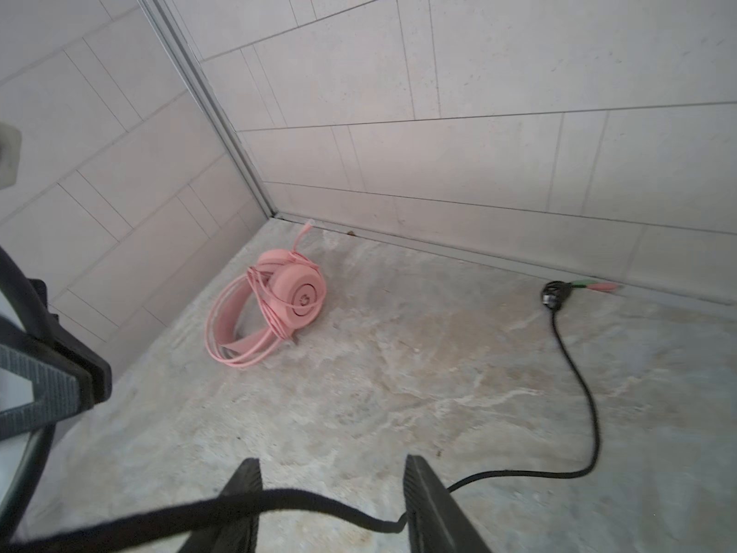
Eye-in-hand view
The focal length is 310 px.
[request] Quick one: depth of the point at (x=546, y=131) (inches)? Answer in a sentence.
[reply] The point at (x=546, y=131) sits 15.3 in from the camera.
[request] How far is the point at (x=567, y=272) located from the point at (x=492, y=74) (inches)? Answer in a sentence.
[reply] The Euclidean distance from the point at (x=567, y=272) to the point at (x=492, y=74) measures 10.5 in.
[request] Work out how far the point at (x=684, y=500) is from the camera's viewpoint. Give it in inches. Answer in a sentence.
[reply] The depth of the point at (x=684, y=500) is 11.4 in.
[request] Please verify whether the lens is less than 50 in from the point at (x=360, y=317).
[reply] Yep
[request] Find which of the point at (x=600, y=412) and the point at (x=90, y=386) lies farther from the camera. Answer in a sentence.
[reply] Comparing how far the point at (x=600, y=412) and the point at (x=90, y=386) are from the camera, the farther is the point at (x=600, y=412).
